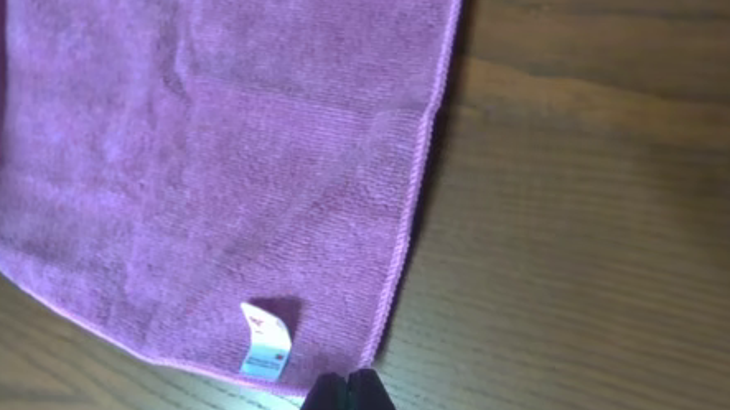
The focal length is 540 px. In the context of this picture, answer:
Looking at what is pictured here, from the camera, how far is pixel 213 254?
254 millimetres

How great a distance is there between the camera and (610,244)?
203mm

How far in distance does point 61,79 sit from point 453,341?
256 mm

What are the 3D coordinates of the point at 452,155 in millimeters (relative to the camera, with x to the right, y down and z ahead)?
(36, -20, 224)

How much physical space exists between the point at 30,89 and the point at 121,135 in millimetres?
77

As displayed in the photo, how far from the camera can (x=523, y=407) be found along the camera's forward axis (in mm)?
208

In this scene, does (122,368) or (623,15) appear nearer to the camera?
(623,15)

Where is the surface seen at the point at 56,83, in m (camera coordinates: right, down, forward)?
(-0.177, -0.070, 0.297)

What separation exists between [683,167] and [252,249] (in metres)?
0.178

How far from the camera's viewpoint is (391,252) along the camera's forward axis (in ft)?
0.737

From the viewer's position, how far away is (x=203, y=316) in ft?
0.824

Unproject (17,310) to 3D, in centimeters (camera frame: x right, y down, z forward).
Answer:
(-20.0, 6.1, 29.5)

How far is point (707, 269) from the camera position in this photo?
0.193 metres

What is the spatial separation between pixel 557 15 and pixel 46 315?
297 millimetres

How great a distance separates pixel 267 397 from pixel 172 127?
141 millimetres

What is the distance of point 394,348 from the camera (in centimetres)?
22.7

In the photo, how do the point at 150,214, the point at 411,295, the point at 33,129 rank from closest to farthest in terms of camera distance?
1. the point at 411,295
2. the point at 150,214
3. the point at 33,129

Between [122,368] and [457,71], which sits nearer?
[457,71]

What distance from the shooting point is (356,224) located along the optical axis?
22.9 centimetres

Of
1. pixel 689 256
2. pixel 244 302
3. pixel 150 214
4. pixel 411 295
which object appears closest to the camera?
pixel 689 256

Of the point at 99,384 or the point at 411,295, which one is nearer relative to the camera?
the point at 411,295

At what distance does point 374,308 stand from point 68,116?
206 mm

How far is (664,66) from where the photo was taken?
7.97 inches
